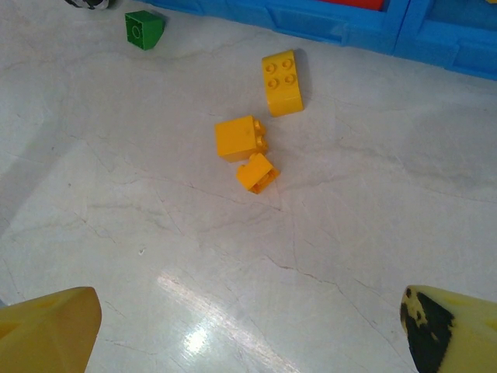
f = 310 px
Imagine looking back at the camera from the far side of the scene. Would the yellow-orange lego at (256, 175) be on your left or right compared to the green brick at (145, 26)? left
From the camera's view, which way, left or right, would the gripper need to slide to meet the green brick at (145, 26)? left
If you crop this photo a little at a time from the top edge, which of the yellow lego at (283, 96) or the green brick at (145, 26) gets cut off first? the green brick
